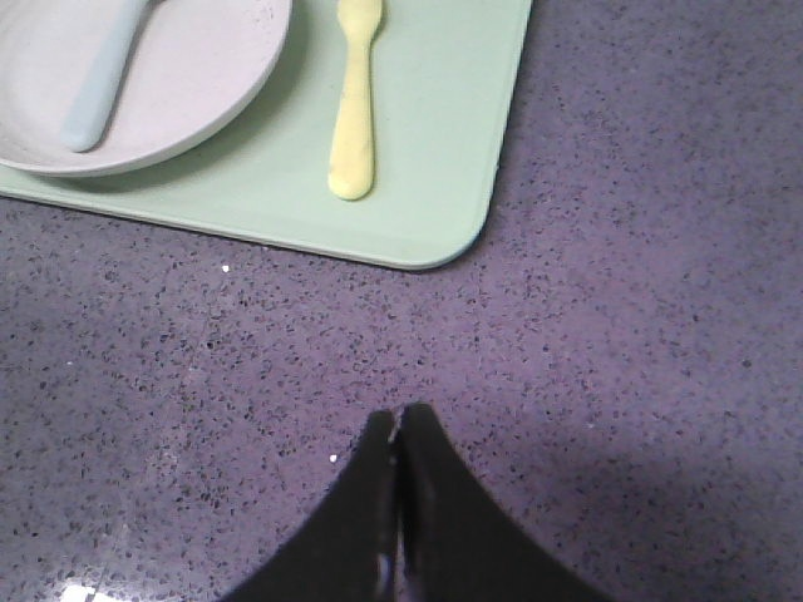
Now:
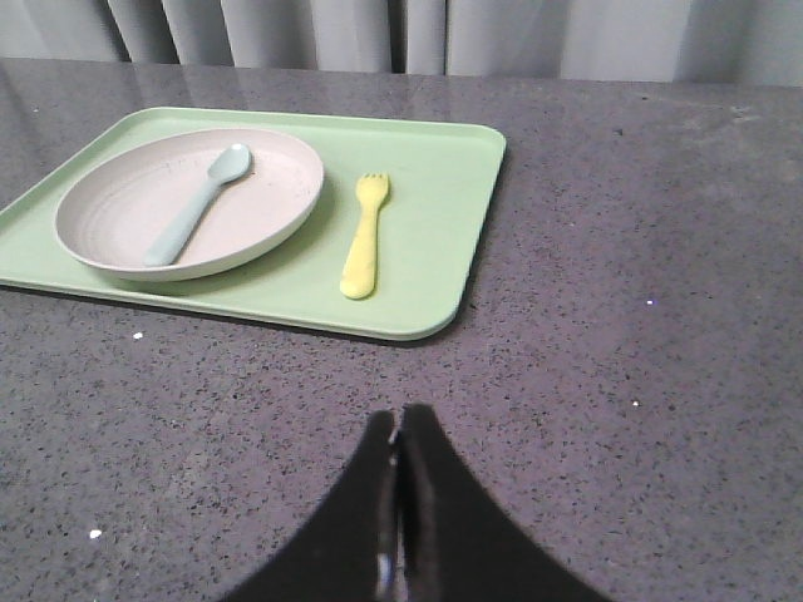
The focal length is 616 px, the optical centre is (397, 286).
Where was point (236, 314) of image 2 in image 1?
[196, 228]
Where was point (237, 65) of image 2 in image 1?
out of view
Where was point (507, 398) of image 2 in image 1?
[546, 349]
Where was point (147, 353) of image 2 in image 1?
[91, 278]
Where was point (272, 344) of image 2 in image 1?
[249, 266]
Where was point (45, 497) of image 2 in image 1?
[2, 485]
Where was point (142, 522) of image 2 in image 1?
[121, 519]
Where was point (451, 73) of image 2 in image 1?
out of view
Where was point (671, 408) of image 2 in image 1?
[747, 363]
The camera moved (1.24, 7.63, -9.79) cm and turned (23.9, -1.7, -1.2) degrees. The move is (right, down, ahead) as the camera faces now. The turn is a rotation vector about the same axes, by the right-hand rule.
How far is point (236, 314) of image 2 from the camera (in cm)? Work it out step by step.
Match in image 1: (196, 228)
Lens distortion: small
Corrected for the turn = (196, 228) rotated by (-23.9, 1.7, 1.2) degrees = (206, 487)
Disparity in y = 487 - 314 = 173 px
Pixels from centre = 487 - 286 = 201 px
Depth = (focal length * move down - pixels from centre * move ahead) / disparity = (616 * 7.63 - 201 * (-9.79)) / 173 = (4700.08 - (-1967.79)) / 173 = 6667.87 / 173 = 38.5 cm
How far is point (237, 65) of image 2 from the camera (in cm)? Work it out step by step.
Match in image 1: out of view, so can't triangulate
Depth by eye ≈ 74.1 cm
